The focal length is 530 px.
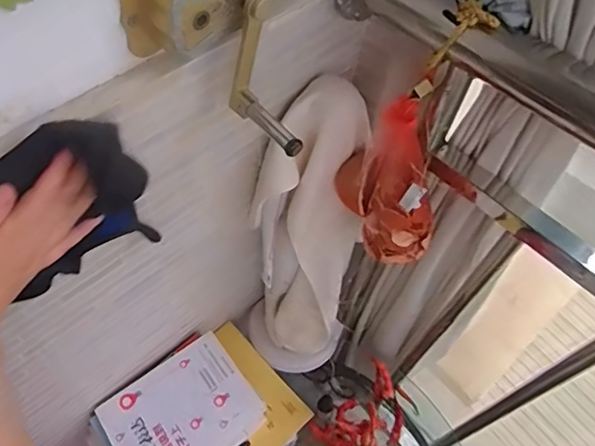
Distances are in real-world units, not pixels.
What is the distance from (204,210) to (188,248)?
0.065 meters

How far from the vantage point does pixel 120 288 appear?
59.6 centimetres

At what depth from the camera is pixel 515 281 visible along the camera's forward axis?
2.282 m

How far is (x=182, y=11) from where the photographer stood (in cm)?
35.5

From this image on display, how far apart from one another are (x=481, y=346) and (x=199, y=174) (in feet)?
6.254

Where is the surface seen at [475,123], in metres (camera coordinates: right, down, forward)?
(0.175, -0.103, 0.560)

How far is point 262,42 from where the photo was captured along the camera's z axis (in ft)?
1.545

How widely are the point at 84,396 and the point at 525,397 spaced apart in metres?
0.580

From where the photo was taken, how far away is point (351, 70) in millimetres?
652

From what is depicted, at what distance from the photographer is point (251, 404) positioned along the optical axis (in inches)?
31.66

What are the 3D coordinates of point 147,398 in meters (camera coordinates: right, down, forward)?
(-0.228, 0.262, 0.791)

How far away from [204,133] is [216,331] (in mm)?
523

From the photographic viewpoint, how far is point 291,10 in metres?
0.476

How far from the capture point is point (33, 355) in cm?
55.5

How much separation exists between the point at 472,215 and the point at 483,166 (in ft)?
0.247

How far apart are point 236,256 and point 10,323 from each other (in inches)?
13.24

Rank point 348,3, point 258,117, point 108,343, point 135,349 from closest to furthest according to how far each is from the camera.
point 258,117 < point 348,3 < point 108,343 < point 135,349

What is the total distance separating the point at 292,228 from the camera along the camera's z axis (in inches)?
25.95

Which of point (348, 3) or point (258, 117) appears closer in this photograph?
point (258, 117)

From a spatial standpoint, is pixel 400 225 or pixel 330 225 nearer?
pixel 400 225

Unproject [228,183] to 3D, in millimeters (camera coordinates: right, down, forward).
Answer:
(-82, -46, 604)

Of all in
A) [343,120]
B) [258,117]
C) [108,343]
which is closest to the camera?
[258,117]

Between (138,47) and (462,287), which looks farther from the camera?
(462,287)
